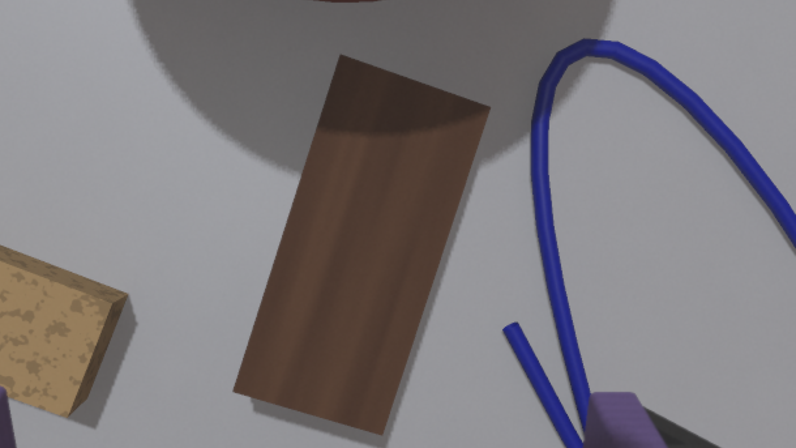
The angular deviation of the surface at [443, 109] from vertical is 90°.
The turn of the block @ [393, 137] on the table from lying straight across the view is 72°.
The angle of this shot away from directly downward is 8°.
